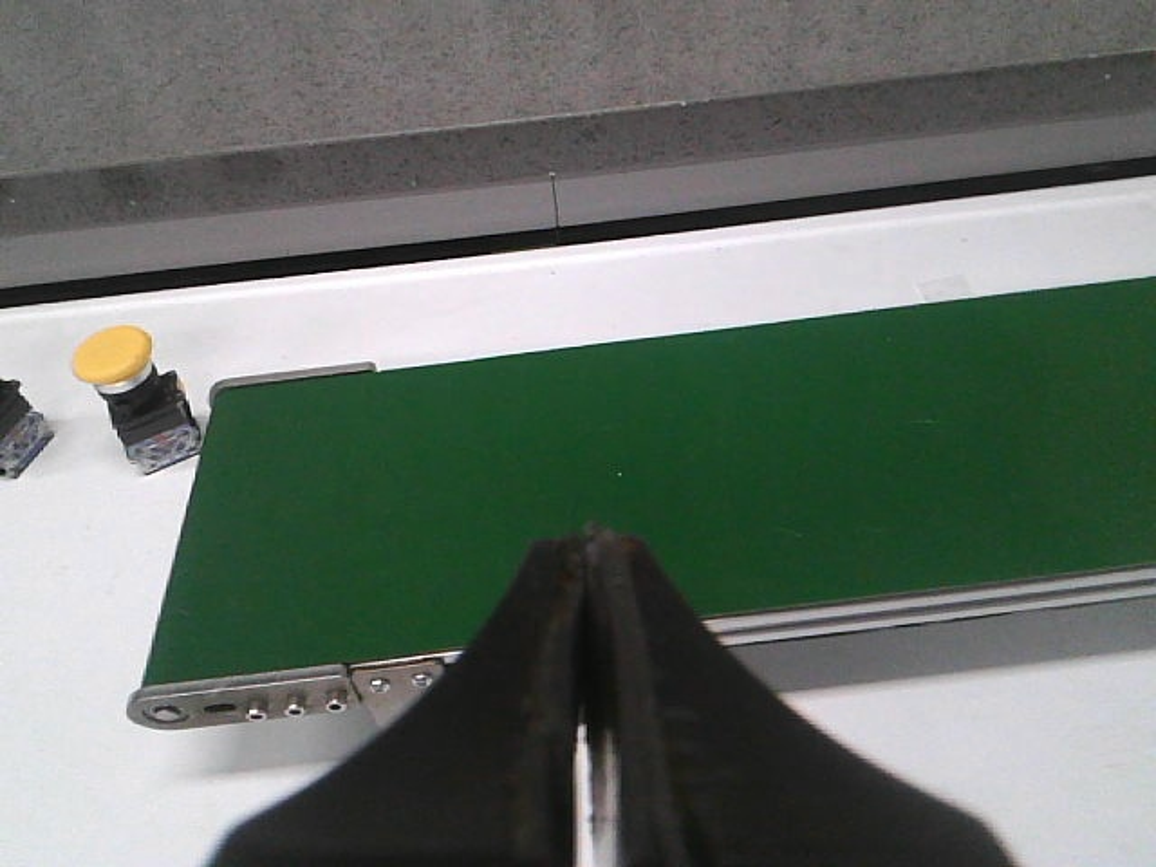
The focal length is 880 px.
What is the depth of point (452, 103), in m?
0.531
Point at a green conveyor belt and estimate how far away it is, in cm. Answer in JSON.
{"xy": [958, 443], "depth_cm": 36.7}
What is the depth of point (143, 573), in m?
0.436
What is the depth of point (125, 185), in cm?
52.1
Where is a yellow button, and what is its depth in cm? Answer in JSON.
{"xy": [118, 351], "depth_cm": 43.6}
